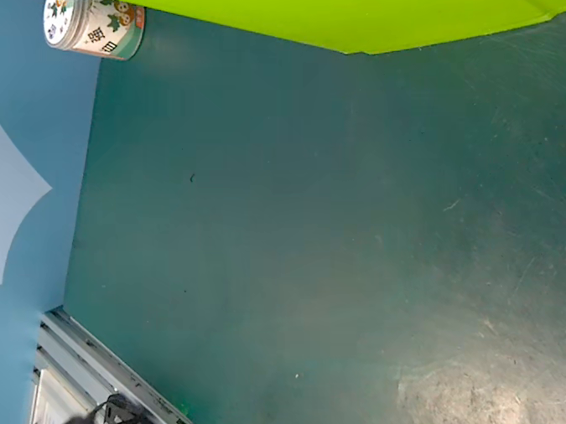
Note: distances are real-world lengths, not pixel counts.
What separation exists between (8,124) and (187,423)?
423 millimetres

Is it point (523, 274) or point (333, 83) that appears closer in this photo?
point (523, 274)

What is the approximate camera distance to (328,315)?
46.2 centimetres

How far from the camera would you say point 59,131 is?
0.791 meters

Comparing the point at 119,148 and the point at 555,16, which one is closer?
the point at 555,16

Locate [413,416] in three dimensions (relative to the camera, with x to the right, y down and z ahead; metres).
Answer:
(0.092, 0.128, 0.405)

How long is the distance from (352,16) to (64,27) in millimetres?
429

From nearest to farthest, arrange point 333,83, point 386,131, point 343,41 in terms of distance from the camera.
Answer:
point 343,41 < point 386,131 < point 333,83

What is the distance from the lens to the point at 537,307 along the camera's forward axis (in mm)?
338

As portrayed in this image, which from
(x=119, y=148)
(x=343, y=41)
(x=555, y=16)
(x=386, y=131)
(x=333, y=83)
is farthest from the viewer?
(x=119, y=148)

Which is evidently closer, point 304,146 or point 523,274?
point 523,274

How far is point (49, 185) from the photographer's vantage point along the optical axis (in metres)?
0.806

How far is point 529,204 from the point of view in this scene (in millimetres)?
340

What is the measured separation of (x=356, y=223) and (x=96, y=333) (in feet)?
1.416

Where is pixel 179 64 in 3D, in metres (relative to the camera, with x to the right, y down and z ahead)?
(-0.112, -0.157, 0.624)

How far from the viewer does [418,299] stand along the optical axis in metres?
0.401

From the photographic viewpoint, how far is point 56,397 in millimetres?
808

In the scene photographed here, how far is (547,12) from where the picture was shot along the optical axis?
318 mm

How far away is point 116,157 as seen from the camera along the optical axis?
0.723 meters

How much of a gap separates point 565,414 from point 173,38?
1.677 feet

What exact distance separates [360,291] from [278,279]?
9.1cm

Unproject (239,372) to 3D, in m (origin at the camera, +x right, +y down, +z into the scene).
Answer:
(-0.035, 0.130, 0.541)

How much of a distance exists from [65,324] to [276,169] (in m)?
0.440
